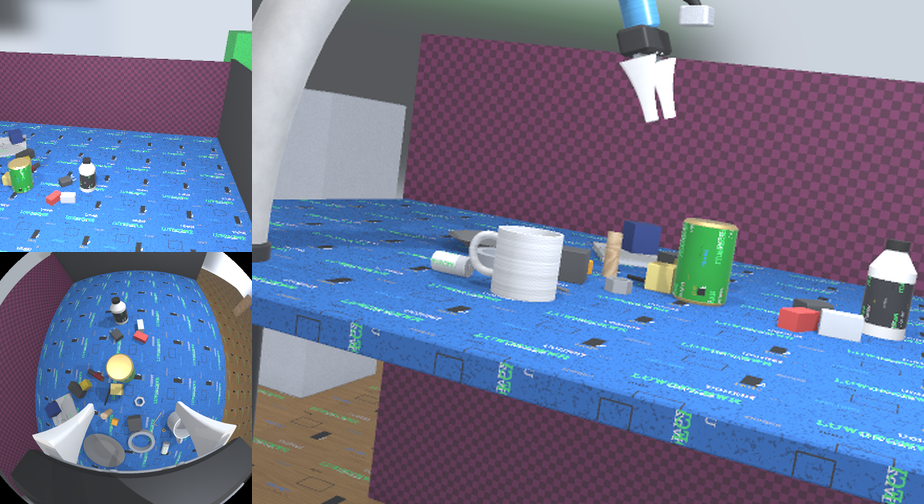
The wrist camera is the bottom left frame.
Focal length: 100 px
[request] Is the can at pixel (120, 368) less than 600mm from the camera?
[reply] Yes
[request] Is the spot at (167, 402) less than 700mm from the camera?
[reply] Yes
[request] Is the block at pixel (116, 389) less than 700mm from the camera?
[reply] Yes
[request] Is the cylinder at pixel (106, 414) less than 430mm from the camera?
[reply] Yes
